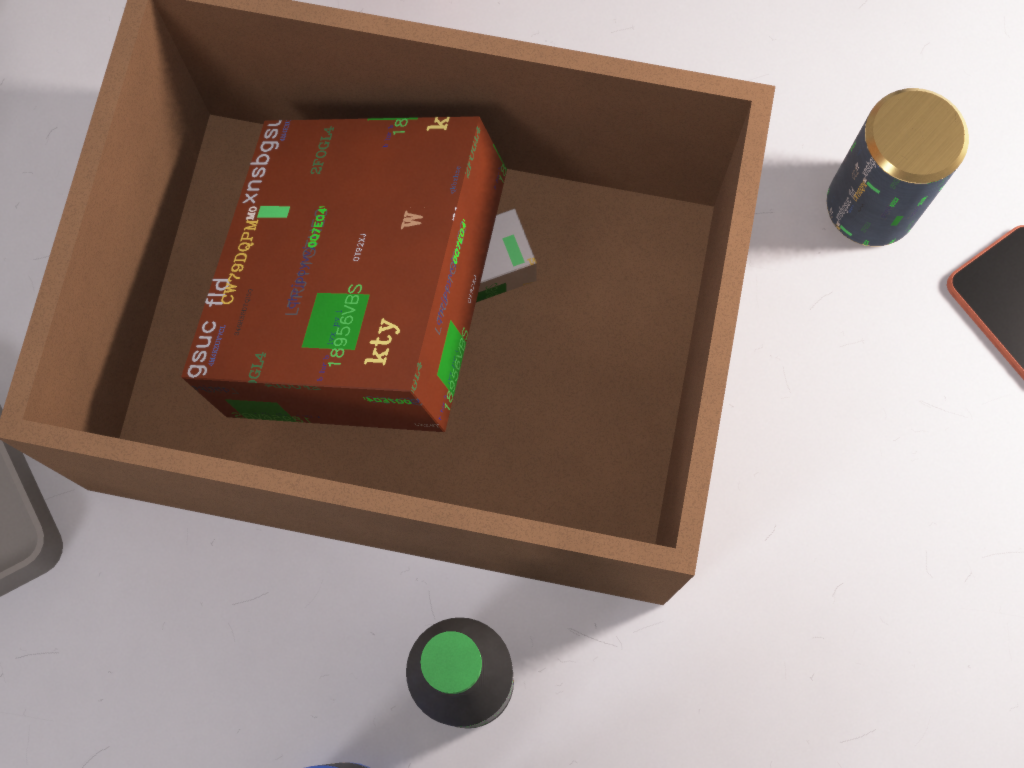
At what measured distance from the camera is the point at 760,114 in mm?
814

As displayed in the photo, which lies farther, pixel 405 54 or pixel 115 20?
pixel 115 20

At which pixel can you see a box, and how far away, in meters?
[350, 273], 0.844 meters

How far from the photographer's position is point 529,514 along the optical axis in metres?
0.922

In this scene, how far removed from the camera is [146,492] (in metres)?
0.877

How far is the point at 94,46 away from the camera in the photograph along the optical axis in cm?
101.7

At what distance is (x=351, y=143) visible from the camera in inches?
35.08

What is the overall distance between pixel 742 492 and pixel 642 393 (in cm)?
9.6

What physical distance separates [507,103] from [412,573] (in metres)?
0.318

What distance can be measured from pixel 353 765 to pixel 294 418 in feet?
0.722

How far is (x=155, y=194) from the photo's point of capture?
3.006 feet

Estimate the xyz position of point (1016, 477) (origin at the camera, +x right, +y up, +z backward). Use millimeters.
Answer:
(345, -64, -929)

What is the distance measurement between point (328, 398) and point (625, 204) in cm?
28.1

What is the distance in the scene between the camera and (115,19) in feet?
3.356

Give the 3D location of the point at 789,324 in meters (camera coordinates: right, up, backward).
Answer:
(0.196, 0.042, -0.958)

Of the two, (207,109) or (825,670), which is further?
(207,109)

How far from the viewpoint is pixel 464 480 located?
3.046 feet

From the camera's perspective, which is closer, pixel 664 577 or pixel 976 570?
pixel 664 577
